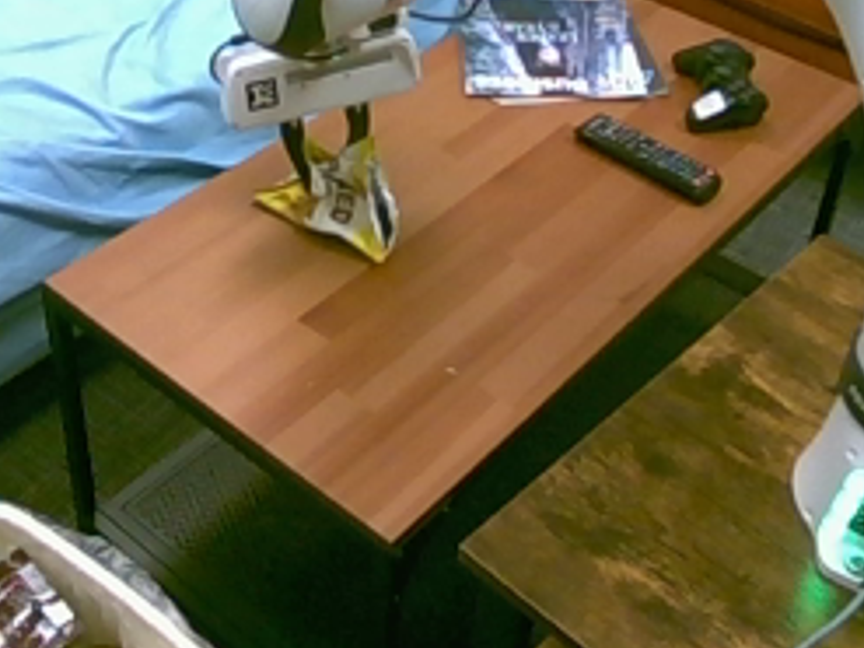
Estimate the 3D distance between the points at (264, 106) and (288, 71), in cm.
4.2
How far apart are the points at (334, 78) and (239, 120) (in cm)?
10.1
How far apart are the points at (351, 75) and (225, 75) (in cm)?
12.4
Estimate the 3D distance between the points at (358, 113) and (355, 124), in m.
0.012
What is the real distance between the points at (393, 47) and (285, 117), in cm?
12.6
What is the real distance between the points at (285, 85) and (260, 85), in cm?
2.4
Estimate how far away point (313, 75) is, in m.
1.344
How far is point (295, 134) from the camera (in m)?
1.375
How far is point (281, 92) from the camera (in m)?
1.340
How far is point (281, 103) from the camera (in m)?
1.346
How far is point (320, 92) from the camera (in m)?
1.352
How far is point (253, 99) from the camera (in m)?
1.335
